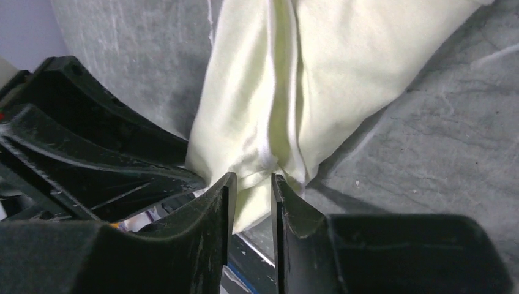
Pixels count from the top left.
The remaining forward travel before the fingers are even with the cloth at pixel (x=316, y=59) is 1.0 centimeters.
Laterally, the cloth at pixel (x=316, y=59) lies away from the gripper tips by 2.6 centimeters right.
